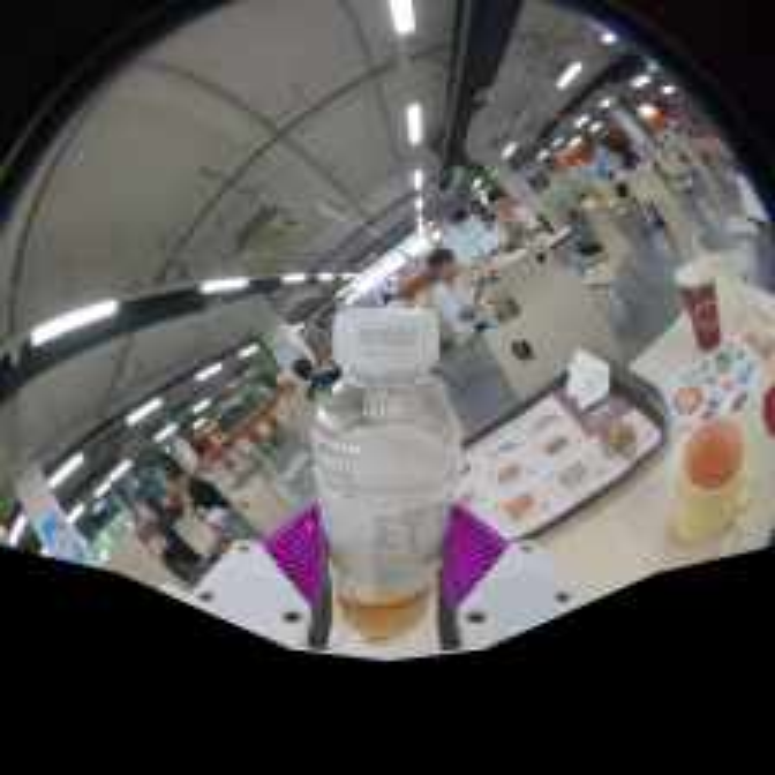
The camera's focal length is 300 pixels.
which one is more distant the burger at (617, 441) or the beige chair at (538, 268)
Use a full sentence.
Checking the burger at (617, 441) against the beige chair at (538, 268), the farther from the camera turns out to be the beige chair.
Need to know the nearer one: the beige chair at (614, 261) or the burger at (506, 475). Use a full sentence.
For the beige chair at (614, 261) versus the burger at (506, 475), closer to the camera is the burger.
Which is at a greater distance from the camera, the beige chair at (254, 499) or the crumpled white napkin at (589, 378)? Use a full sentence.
When the beige chair at (254, 499) and the crumpled white napkin at (589, 378) are compared by camera distance, the farther is the beige chair.
